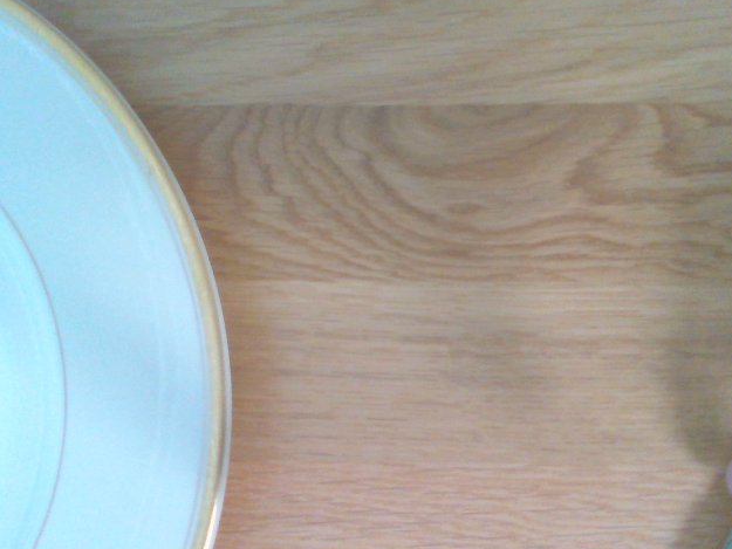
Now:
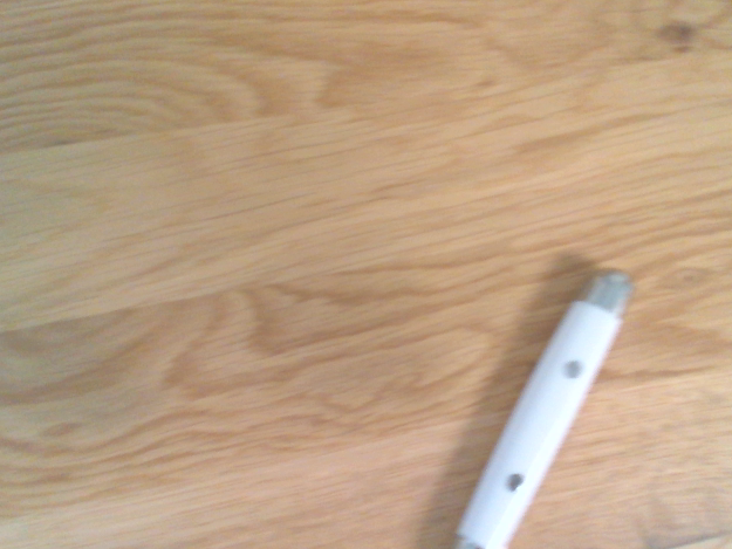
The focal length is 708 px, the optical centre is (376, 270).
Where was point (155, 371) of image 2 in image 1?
[558, 170]
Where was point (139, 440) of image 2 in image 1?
[537, 234]
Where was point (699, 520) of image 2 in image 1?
out of view
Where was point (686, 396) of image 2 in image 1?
out of view
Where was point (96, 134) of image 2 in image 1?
out of view
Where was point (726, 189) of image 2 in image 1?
out of view
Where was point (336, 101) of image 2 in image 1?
out of view
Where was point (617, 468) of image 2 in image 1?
out of view
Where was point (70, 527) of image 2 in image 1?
[462, 305]
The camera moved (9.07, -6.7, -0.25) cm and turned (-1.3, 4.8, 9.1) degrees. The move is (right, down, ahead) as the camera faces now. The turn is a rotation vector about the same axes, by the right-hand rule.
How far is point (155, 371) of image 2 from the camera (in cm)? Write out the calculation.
Match in image 1: (558, 170)
Lens distortion: small
With the camera's turn undone = (558, 170) rotated by (1.3, -4.8, -9.1) degrees = (478, 133)
Shift in x = 478 - 155 = 323 px
Pixels from centre = 478 - 376 = 102 px
Depth = (focal length * move right - pixels from centre * move ahead) / shift = (708 * 9.07 - 102 * (-0.25)) / 323 = (6421.56 - (-25.5)) / 323 = 6447.06 / 323 = 20.0 cm
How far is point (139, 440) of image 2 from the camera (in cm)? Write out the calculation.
Match in image 1: (537, 234)
Lens distortion: small
With the camera's turn undone = (537, 234) rotated by (1.3, -4.8, -9.1) degrees = (467, 199)
Shift in x = 467 - 139 = 328 px
Pixels from centre = 467 - 376 = 91 px
Depth = (focal length * move right - pixels from centre * move ahead) / shift = (708 * 9.07 - 91 * (-0.25)) / 328 = (6421.56 - (-22.75)) / 328 = 6444.31 / 328 = 19.6 cm
